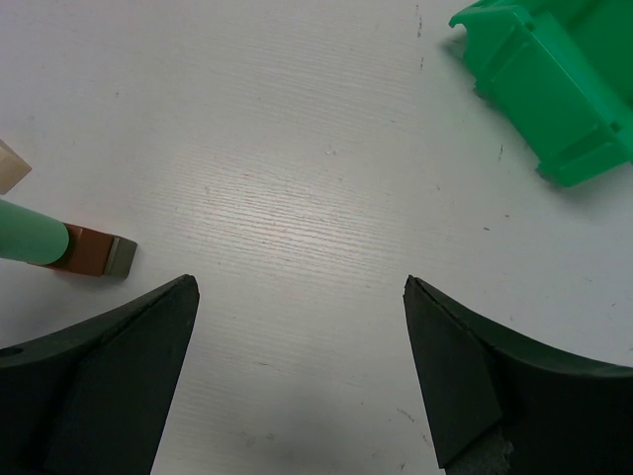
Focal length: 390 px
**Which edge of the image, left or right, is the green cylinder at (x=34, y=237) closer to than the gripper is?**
left

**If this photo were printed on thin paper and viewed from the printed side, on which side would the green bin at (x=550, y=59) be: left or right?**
right

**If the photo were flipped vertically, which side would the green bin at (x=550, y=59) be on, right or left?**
right

